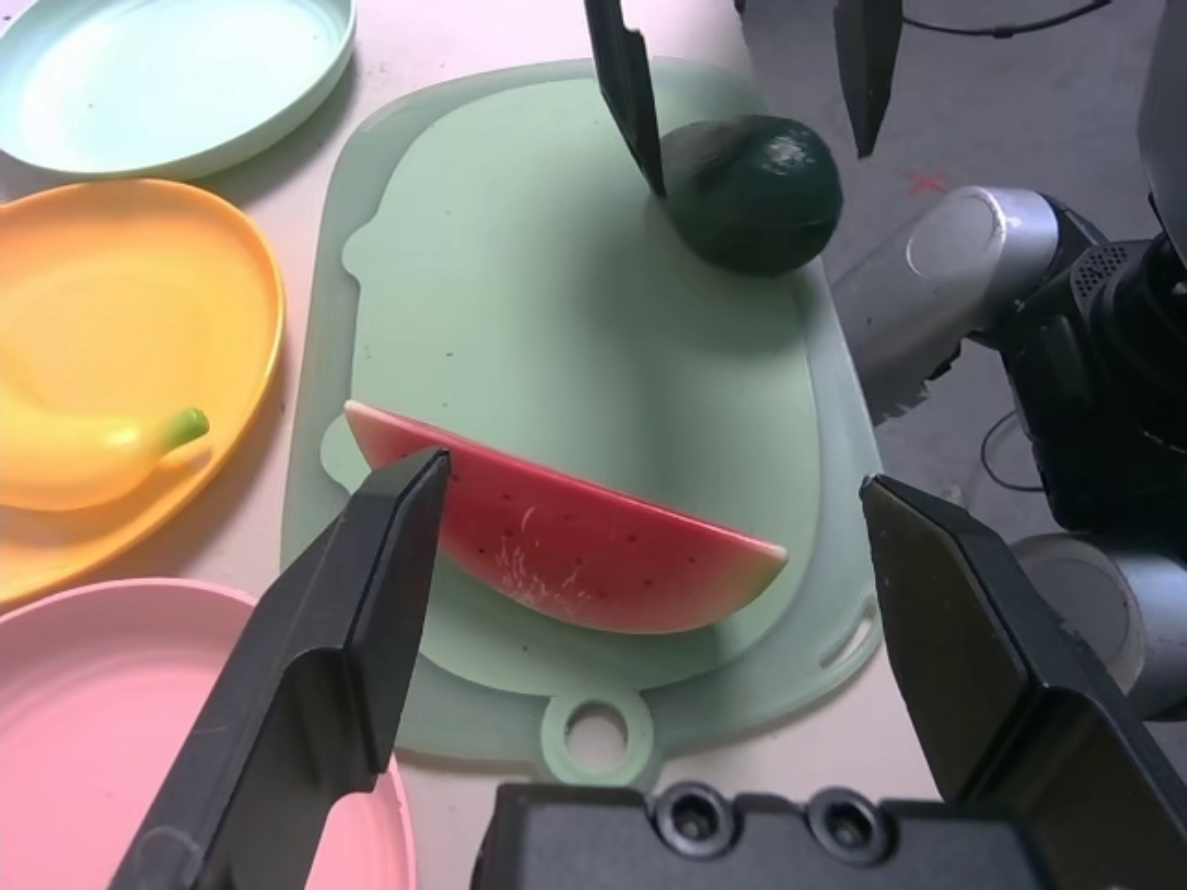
<question>Sweeping across the picture rightward, which of the banana or the watermelon gets touched last?</question>
<answer>The watermelon.</answer>
<question>A scan reads the image's pixels row by row starting from the top. Which does it reach first, the banana or the avocado?</question>
<answer>The avocado.</answer>
<question>If a robot used the banana's position as its estimate of where the watermelon is, which way would that estimate be off in the image, right or left?</question>
<answer>Left.</answer>
<question>Viewed upside down, would the banana look higher in the photo than the avocado?</question>
<answer>Yes.</answer>
